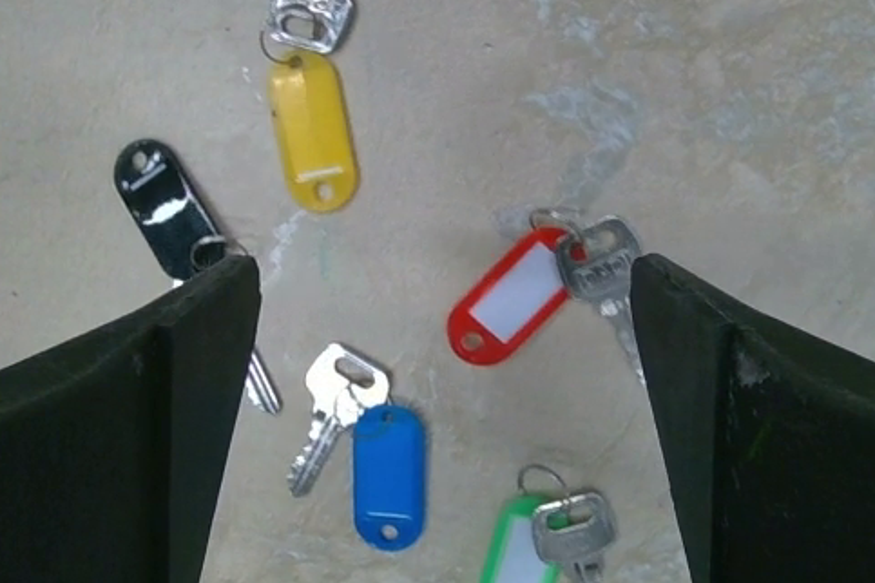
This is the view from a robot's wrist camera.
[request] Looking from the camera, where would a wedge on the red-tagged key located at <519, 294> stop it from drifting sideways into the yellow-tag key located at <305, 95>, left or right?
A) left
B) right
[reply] A)
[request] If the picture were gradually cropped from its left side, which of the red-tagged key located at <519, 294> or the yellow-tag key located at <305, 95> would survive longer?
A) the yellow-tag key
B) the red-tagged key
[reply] B)
